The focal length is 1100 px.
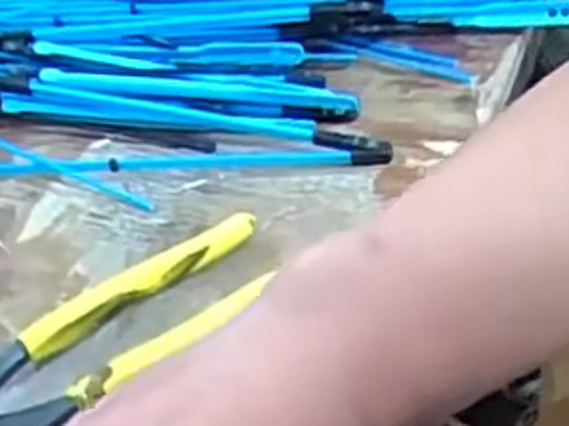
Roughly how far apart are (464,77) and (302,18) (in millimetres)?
82

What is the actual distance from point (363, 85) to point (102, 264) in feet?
0.547

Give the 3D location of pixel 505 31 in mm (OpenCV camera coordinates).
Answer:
(110, -90, 550)

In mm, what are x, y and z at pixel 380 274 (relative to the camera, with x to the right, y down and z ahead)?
(23, 15, 263)

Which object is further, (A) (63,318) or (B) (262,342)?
(A) (63,318)

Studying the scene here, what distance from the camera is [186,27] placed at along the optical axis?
1.741ft

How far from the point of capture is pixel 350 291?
263mm

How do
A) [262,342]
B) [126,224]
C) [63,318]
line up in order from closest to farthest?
[262,342] < [63,318] < [126,224]

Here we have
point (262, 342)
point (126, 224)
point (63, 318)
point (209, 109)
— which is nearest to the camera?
point (262, 342)

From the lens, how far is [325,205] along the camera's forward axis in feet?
1.496

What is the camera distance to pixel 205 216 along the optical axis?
458 mm

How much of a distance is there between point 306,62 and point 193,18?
60mm

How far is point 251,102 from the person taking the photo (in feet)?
1.639

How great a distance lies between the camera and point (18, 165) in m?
0.489

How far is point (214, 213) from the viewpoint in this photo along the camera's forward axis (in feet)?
1.511

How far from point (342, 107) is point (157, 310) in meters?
0.141

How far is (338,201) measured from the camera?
457 mm

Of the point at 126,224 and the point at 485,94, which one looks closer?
the point at 126,224

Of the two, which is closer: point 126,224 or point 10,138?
point 126,224

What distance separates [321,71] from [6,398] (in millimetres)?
233

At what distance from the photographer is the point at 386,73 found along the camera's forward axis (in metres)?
0.534

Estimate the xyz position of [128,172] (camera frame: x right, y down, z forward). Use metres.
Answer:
(-0.068, -0.018, 0.481)

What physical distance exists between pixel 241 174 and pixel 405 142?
2.90 inches
